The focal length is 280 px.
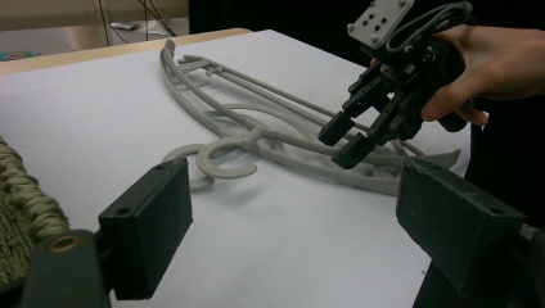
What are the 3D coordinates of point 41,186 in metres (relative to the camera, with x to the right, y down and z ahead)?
(-0.192, 0.027, 0.230)

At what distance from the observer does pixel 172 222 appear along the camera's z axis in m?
0.08

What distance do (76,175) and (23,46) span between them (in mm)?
2033

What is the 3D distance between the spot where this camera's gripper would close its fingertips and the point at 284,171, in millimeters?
183

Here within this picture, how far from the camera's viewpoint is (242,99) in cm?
39.8

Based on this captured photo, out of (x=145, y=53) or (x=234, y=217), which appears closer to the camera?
(x=234, y=217)

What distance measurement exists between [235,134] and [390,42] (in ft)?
0.61

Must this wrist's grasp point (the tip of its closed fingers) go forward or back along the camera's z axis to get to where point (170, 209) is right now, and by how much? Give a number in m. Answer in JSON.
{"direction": "back", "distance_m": 0.031}

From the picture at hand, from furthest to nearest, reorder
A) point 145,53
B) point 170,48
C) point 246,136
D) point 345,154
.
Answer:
point 145,53, point 170,48, point 246,136, point 345,154

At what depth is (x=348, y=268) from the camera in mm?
220

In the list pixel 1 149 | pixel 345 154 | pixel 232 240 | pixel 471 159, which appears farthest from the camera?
pixel 471 159

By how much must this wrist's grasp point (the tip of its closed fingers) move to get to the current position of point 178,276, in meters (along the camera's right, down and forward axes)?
(-0.075, 0.078, 0.079)

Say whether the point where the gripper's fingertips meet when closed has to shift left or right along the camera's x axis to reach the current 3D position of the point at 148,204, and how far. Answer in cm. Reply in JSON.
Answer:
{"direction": "left", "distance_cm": 4.1}

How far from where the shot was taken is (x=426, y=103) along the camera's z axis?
23.7cm

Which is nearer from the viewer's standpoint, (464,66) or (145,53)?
(464,66)

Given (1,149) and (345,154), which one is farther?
(345,154)

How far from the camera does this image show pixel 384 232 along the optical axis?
0.25 metres

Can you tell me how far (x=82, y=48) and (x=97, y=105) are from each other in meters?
1.74

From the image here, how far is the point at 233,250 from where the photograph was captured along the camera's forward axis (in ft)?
0.71

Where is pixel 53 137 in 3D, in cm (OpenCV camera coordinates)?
(-21.9, -1.6, 27.6)

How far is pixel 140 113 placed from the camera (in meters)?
0.33

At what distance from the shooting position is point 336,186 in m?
0.29

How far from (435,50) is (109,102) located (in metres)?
0.35

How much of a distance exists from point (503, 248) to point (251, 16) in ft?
4.70

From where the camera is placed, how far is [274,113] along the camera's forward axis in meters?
0.37

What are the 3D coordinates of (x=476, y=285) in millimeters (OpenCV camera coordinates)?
(51, 33, 69)

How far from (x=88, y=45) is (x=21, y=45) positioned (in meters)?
0.43
